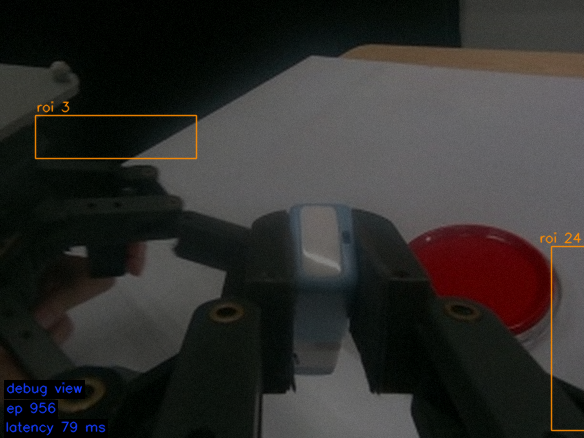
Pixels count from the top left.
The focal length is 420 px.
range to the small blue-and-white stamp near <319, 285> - 8.7 cm
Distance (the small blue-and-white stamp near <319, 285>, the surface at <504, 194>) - 23.0 cm
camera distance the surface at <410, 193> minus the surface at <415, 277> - 22.8 cm
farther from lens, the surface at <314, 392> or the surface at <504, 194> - the surface at <504, 194>
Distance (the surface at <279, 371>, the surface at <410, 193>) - 24.6 cm
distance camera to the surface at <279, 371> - 7.6 cm
